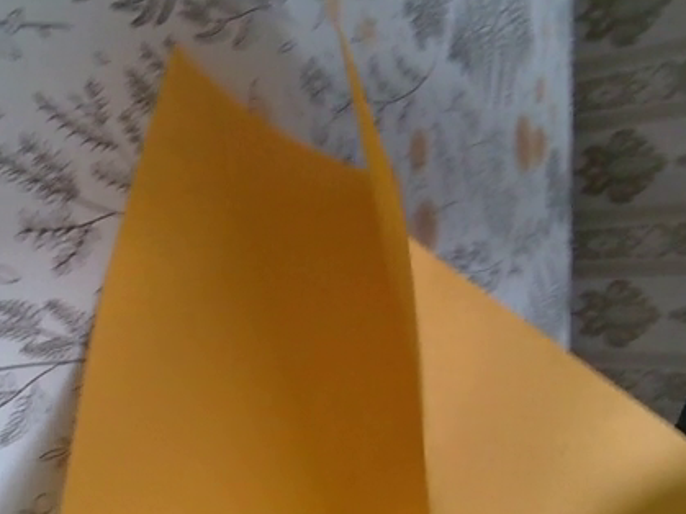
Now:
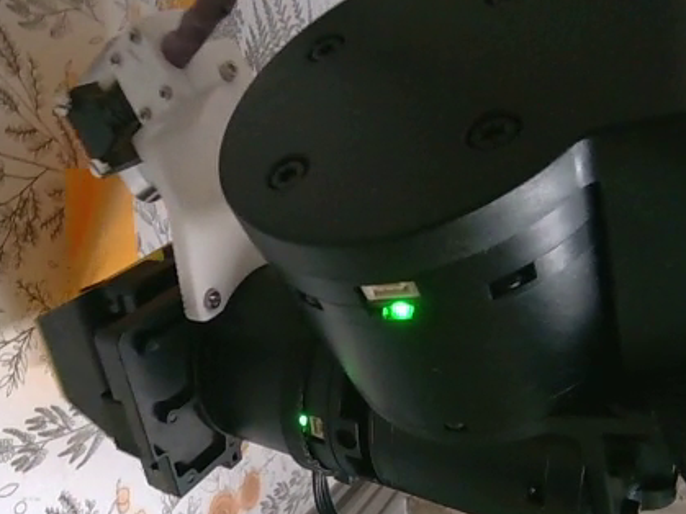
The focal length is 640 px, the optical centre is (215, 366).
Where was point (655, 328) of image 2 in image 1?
out of view
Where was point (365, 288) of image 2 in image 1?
moved
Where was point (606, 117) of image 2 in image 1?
moved
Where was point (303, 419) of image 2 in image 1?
out of view
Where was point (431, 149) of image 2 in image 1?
moved
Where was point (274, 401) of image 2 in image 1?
moved
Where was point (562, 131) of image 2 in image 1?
moved
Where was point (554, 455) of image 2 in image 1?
moved
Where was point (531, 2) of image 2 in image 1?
moved
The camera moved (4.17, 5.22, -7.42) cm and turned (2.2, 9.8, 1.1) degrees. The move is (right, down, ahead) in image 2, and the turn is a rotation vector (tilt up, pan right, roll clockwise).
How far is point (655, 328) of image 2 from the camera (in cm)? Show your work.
Match in image 1: out of view, so can't triangulate
Depth ≈ 9.6 cm
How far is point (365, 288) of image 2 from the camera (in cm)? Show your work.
Match in image 1: it moved, so can't triangulate
Depth ≈ 8.9 cm
